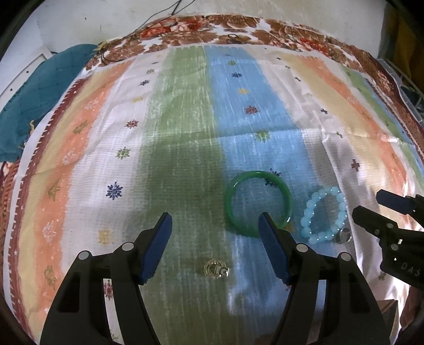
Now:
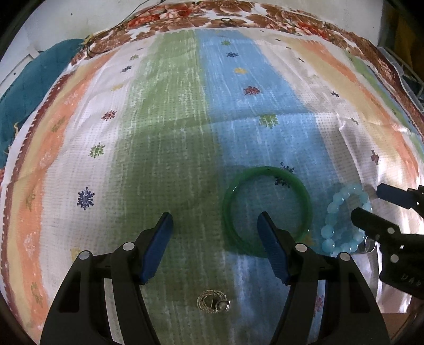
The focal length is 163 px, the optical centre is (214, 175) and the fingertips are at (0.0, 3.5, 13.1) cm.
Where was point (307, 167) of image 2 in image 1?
[291, 173]
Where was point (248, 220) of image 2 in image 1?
[244, 209]
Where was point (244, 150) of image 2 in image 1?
[242, 159]
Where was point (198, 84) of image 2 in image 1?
[207, 103]
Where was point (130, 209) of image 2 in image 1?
[154, 199]
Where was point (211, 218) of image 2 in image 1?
[216, 207]
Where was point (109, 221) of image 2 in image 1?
[136, 208]
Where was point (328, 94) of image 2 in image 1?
[318, 111]
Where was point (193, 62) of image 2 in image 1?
[204, 82]
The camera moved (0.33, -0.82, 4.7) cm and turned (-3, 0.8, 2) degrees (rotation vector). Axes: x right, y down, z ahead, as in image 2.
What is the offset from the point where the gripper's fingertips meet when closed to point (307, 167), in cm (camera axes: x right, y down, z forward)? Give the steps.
Match in image 1: (291, 173)
Lens distortion: too large to triangulate
Estimated depth: about 13.2 cm
Right of the camera: about 8.5 cm
Down from the camera: about -0.7 cm
Offset = (right, down, depth) - fingertips = (8.5, -0.7, 13.2) - (0.0, 3.5, 13.1) = (8.5, -4.2, 0.1) cm
Would the fingertips close on that exact spot? no
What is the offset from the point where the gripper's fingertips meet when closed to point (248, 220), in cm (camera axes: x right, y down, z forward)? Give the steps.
Match in image 1: (244, 209)
Lens distortion: small
Corrected for the turn = (244, 209) rotated by (3, -0.8, -2) degrees = (242, 199)
Shift in y = 199 - 220 = -21 px
Pixels from centre = 199 - 175 = 24 px
Depth = (focal length * move down - pixels from centre * move ahead) / shift = (163 * (-0.82) - 24 * 4.7) / (-21) = (-133.66 - 112.8) / (-21) = -246.46 / (-21) = 11.7 cm
Right of the camera: about 2.6 cm
Down from the camera: about 3.4 cm
Offset = (right, down, depth) - fingertips = (2.6, 3.4, 11.7) - (0.0, 3.5, 13.1) = (2.6, -0.1, -1.4) cm
Would the fingertips close on that exact spot? maybe
